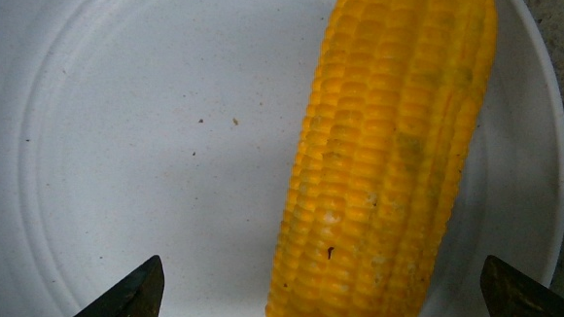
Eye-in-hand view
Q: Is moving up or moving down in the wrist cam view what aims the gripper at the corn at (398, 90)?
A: Up.
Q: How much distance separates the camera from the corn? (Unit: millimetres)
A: 95 mm.
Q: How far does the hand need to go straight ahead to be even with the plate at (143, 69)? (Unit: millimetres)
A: 80 mm.
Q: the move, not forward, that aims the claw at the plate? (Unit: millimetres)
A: 64 mm to the left; 30 mm up.
